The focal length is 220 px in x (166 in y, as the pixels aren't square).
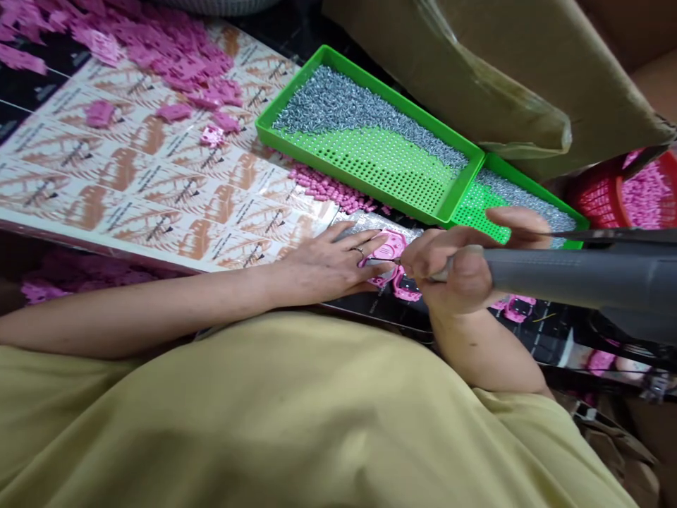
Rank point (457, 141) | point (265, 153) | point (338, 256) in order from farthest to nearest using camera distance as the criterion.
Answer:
point (457, 141) → point (265, 153) → point (338, 256)

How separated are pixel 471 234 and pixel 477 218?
219 millimetres

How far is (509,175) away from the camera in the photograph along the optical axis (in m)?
0.311

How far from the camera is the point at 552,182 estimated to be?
0.378 metres

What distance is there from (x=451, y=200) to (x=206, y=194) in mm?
295

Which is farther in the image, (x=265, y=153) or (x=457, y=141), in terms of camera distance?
(x=457, y=141)

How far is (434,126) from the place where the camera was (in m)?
0.273

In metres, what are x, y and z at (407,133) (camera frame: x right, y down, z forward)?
(0.088, -0.202, 0.278)

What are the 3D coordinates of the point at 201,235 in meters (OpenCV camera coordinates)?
(-0.136, -0.024, 0.232)

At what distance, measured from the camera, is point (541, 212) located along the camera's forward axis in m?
0.332

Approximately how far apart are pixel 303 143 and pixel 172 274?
0.226 meters

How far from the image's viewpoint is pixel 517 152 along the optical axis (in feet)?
0.866

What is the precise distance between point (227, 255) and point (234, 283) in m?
0.059

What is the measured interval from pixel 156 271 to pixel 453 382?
30.2 centimetres

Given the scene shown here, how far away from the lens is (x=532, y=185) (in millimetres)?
312

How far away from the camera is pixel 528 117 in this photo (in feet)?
0.782

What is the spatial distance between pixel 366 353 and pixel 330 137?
0.980 feet

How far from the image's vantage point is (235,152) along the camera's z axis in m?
0.242

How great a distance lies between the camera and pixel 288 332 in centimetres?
19.9

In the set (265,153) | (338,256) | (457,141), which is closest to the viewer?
(338,256)

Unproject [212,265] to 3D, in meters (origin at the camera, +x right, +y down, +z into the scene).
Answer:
(-0.126, 0.016, 0.233)
